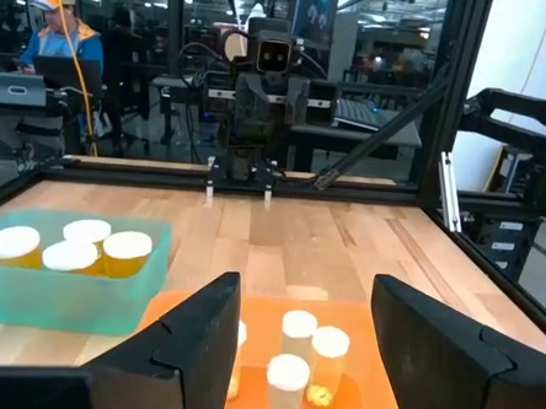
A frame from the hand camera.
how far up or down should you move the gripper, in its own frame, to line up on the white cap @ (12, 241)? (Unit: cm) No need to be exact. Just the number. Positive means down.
9
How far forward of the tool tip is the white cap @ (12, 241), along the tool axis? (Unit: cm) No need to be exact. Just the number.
25
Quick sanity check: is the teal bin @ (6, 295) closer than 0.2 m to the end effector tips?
no
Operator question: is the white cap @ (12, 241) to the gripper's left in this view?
yes
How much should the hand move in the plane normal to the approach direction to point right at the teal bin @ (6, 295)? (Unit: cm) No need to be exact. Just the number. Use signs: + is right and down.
(-25, 12)
